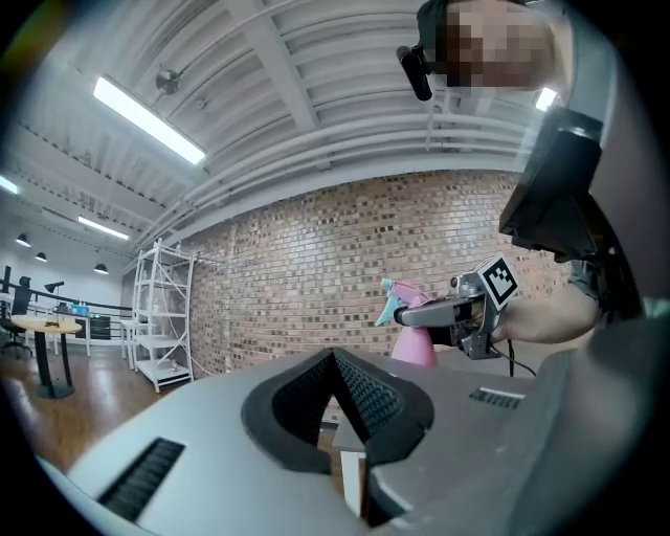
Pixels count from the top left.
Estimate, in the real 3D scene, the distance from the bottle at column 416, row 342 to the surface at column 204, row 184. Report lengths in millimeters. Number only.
2459

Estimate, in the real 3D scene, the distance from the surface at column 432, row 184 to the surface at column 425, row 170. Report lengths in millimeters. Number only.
205

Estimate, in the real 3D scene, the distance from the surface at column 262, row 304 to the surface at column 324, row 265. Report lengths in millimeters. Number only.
762

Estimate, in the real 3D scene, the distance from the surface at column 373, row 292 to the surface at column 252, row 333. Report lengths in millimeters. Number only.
1285

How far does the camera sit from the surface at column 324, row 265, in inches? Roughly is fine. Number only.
56

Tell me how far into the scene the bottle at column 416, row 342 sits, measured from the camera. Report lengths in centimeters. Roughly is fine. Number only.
19

